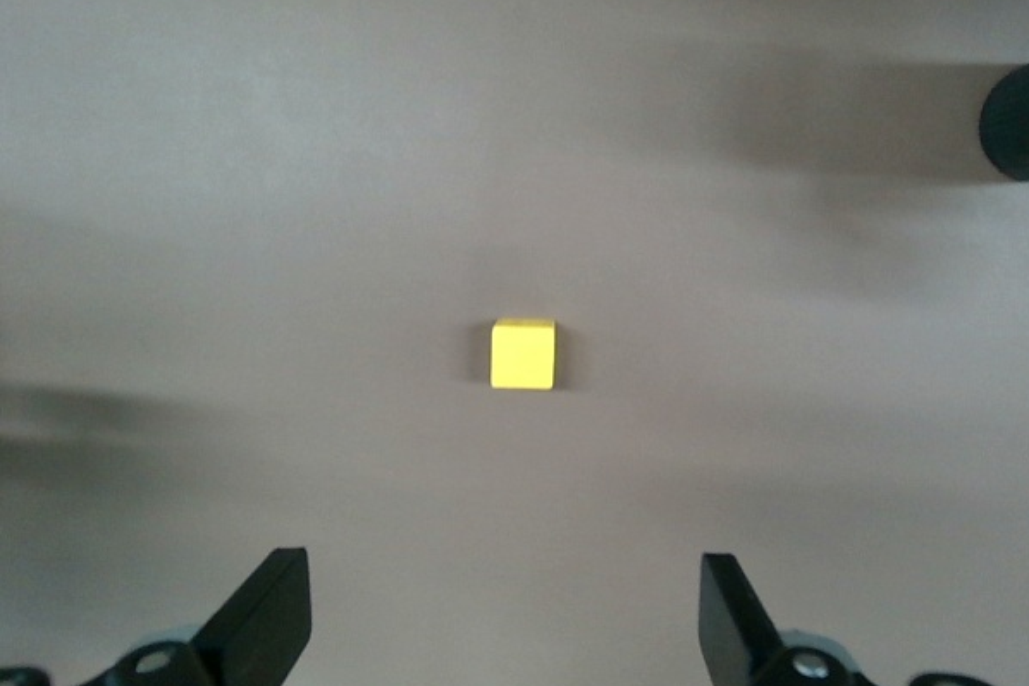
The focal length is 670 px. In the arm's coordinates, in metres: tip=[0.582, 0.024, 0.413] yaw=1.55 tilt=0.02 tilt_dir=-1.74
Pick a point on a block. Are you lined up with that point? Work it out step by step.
Block: at (523, 356)
Spot straight below the gripper: (545, 350)
Gap right in the image ≈ -0.017 m
Gap up in the image ≈ -0.005 m
Image right, in the arm's axes = (cos(yaw), sin(yaw)) = (cos(1.55), sin(1.55)) = (0.021, 1.000)
Image up, in the arm's axes = (-sin(yaw), cos(yaw)) = (-1.000, 0.021)
Move = gap right × image right + gap up × image up = -0.017 × (0.021, 1.000) + (-0.005) × (-1.000, 0.021) = (0.005, -0.017) m
Goal = tip + move = (0.582, 0.024) + (0.005, -0.017) = (0.587, 0.007) m
Distance to move = √(0.005² + (-0.017)²) = 0.018 m
Lined up (within 0.02 m)? 0.018 < 0.02, so yes
